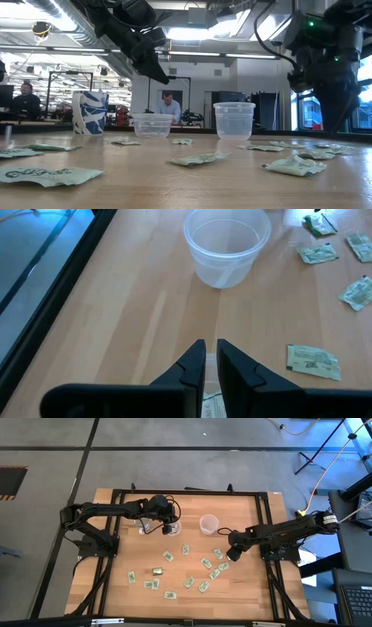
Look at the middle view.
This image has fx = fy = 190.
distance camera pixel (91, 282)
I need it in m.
Its depth is about 0.309 m.
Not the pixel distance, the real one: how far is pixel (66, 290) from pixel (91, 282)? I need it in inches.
Just about 1.6 in.
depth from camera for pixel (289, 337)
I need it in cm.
Depth: 24.8 cm.
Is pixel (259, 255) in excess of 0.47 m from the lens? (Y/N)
N
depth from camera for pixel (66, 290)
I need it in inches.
I'd say 11.6 in.
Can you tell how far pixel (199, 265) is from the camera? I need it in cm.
Approximately 25.8 cm.
